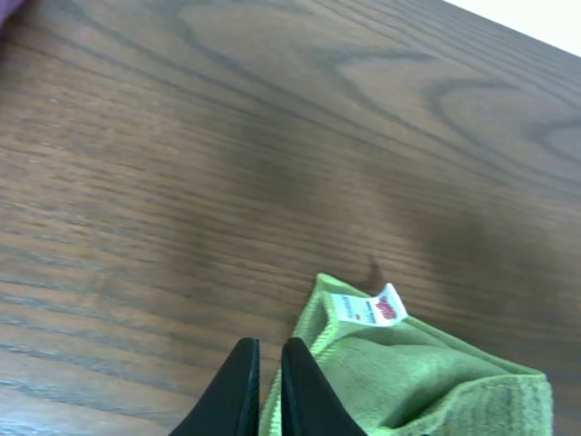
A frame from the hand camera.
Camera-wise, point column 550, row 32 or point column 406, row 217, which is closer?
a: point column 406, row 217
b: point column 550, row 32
a
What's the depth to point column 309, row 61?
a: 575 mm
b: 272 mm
b
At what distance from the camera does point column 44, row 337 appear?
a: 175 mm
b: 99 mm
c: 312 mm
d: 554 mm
a
